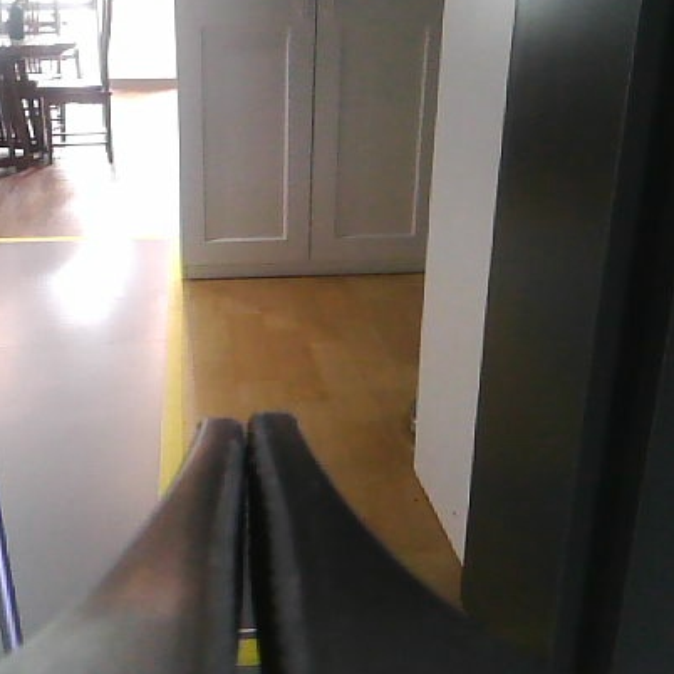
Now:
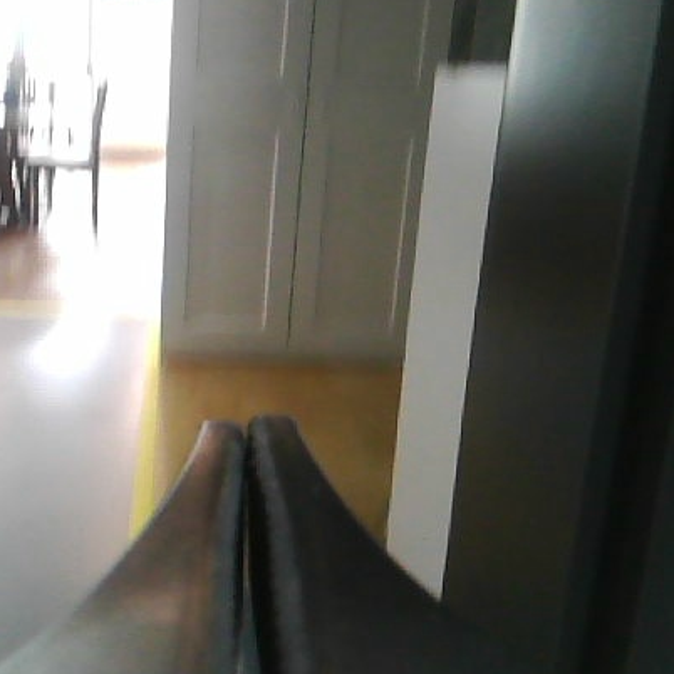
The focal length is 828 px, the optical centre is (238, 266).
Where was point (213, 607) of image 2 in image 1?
on the gripper
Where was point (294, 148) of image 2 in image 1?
[306, 49]
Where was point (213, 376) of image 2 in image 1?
[237, 287]
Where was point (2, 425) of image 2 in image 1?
[30, 342]
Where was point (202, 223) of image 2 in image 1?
[216, 133]
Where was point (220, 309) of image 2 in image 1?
[240, 220]
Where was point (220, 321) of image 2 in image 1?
[240, 232]
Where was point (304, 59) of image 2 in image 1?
out of view
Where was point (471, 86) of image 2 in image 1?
out of view
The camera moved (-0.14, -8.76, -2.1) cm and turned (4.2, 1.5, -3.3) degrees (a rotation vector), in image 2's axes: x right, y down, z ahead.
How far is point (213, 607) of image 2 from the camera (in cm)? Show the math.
In image 1: it moves with the camera, so can't triangulate
Depth by eye ≈ 7.2 cm
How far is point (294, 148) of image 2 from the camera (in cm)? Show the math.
In image 1: (306, 49)
Lens distortion: small
Corrected for the turn = (306, 49) rotated by (-4.2, -1.5, 3.3) degrees = (294, 117)
Disparity in y = 117 - 148 = -31 px
Pixels from centre = 117 - 266 = -149 px
Depth = (focal length * move down - pixels from centre * move ahead) / disparity = (828 * (-8.76) - (-149) * (-2.1)) / (-31) = (-7253.28 - 312.9) / (-31) = -7566.18 / (-31) = 244.1 cm
